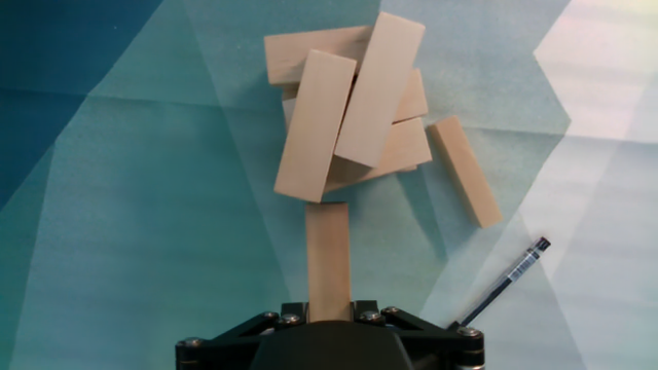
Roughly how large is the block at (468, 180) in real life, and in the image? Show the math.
Physical span ≈ 7.4 cm
Edges: (441, 121), (489, 225)
Apparent span = √((489 − 441)² + (225 − 121)²) = 115 px
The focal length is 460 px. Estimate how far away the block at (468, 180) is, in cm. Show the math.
Depth = focal length × physical span ÷ apparent span = 460 × 7.4 ÷ 115 = 29.6 cm
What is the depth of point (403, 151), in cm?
25.1
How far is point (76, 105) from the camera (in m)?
0.32
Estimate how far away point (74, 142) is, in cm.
32.3
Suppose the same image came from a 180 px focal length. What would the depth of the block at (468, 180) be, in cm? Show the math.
Depth = focal length × physical span ÷ apparent span = 180 × 7.4 ÷ 115 = 11.6 cm
